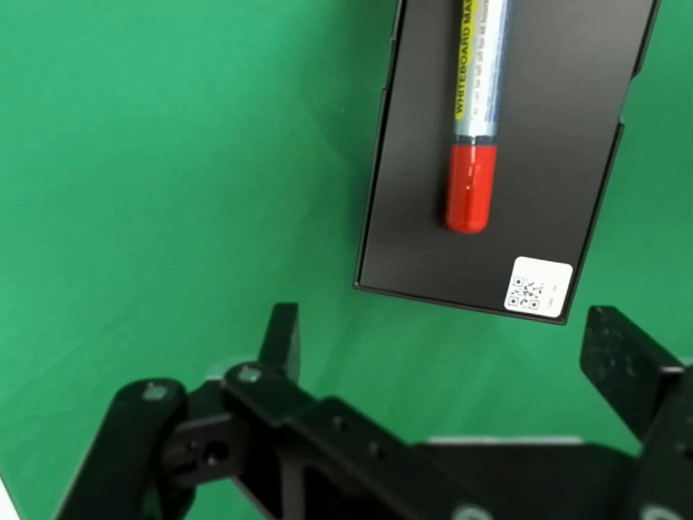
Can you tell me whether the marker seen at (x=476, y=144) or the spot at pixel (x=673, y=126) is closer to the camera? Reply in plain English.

Looks like the marker seen at (x=476, y=144).

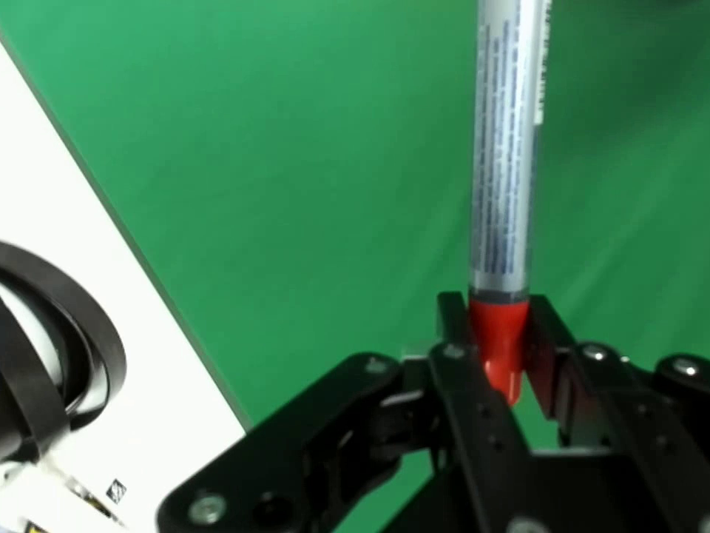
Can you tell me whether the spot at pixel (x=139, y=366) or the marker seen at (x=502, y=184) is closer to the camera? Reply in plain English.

Looks like the marker seen at (x=502, y=184).

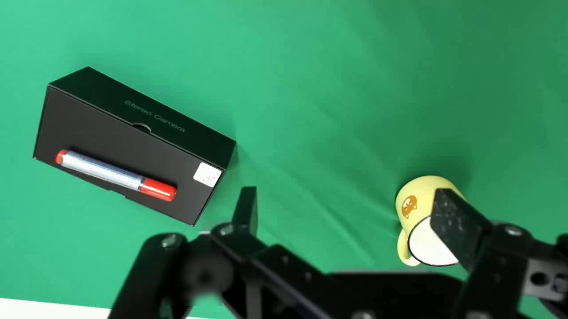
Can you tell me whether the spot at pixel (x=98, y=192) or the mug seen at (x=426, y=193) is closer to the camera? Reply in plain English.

Looks like the mug seen at (x=426, y=193).

